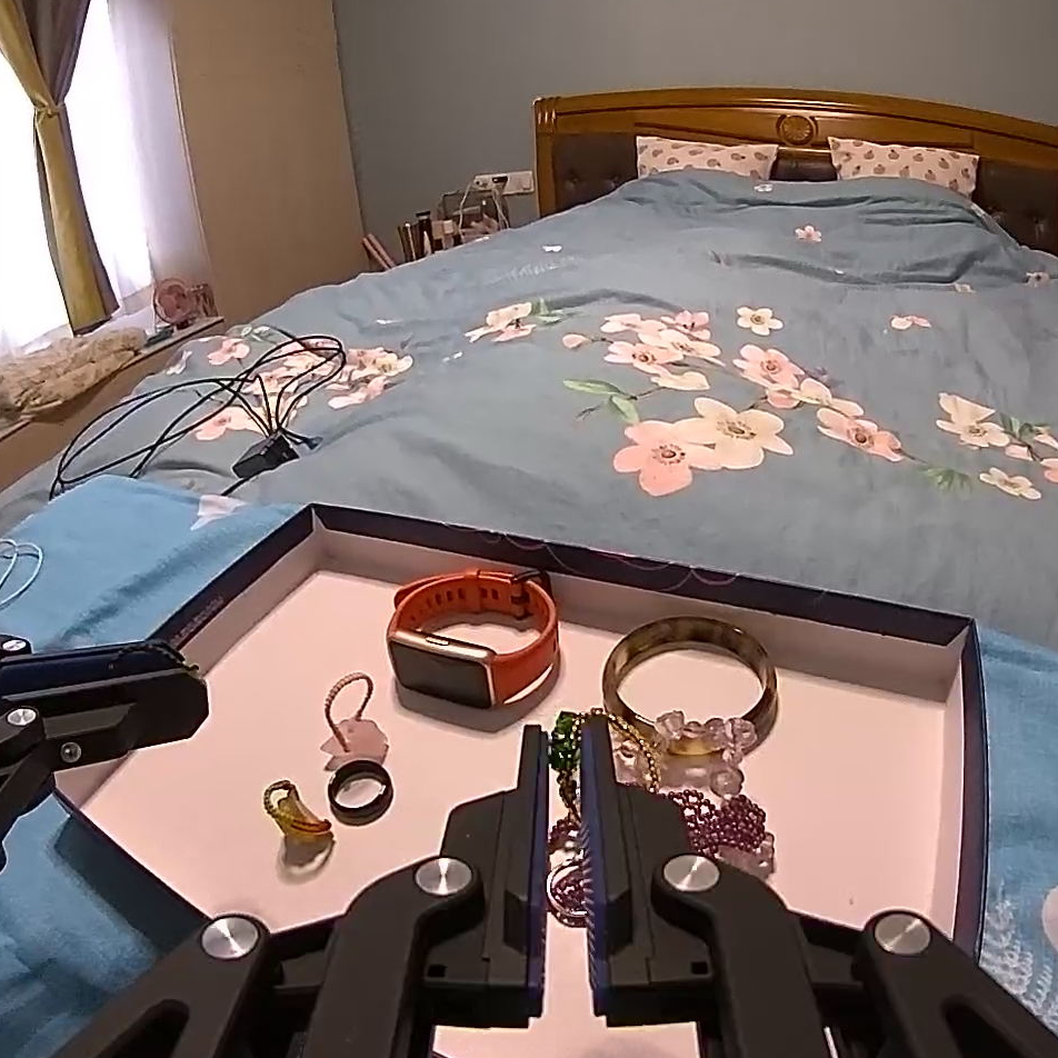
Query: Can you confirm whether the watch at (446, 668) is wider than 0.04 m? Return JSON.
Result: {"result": true}
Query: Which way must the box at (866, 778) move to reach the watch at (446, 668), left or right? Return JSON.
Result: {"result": "left"}
